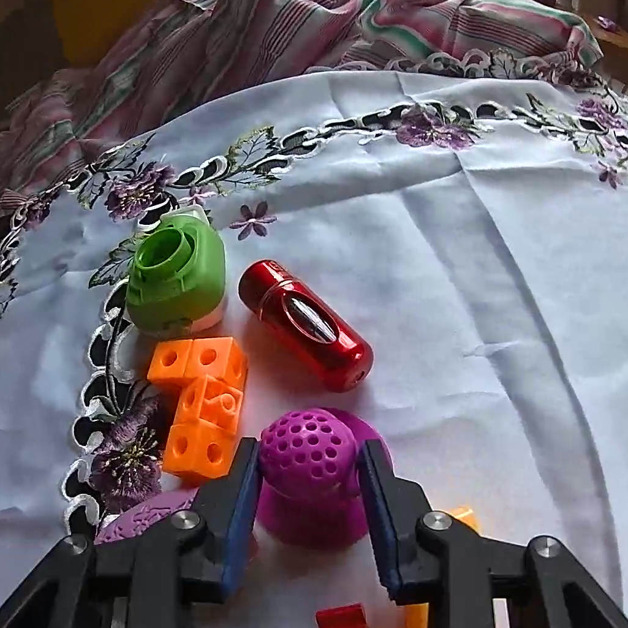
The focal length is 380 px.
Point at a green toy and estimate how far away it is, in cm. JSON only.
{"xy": [176, 283], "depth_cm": 15.7}
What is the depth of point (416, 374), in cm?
15.2
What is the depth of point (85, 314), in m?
0.203
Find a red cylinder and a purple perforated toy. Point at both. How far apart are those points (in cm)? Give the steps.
Red cylinder: at (309, 327), depth ≈ 14.8 cm
Purple perforated toy: at (309, 504), depth ≈ 11.9 cm
Gap across the image ≈ 6.1 cm
Depth gap = 14.8 - 11.9 = 2.9 cm
Total distance = √(gap across the image² + depth gap²) = √(6.1² + 2.9²) = 6.8 cm
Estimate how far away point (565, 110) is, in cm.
23.5
